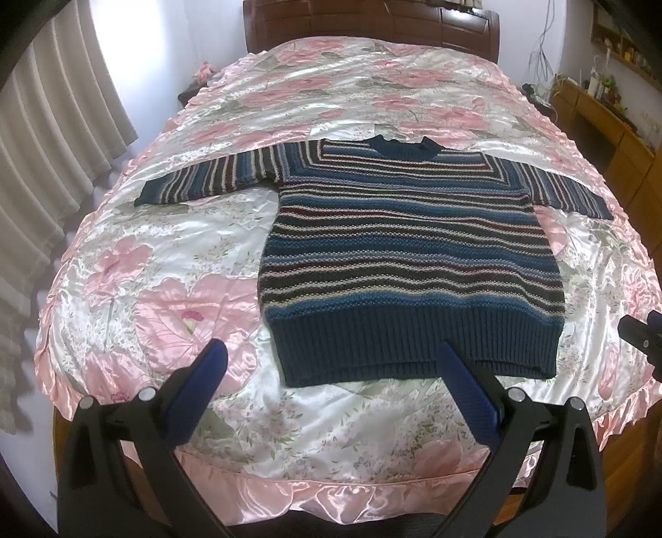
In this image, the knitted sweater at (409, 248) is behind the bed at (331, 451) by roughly 0.141 m.
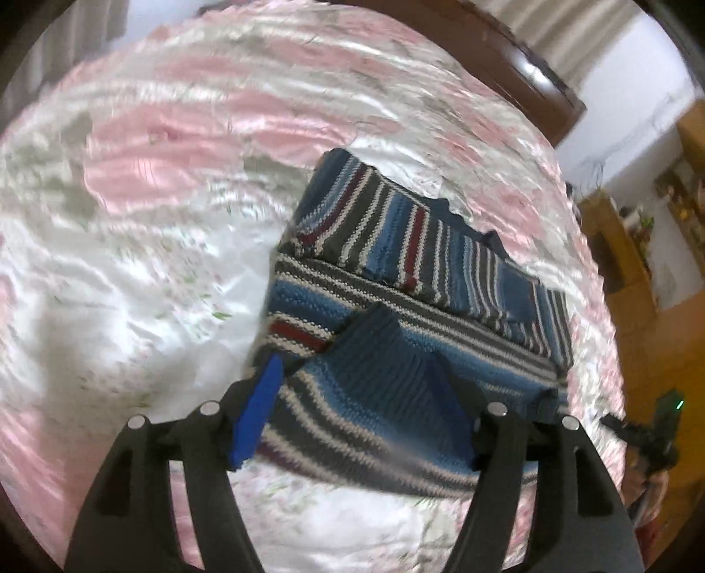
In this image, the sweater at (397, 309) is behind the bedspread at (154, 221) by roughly 0.092 m.
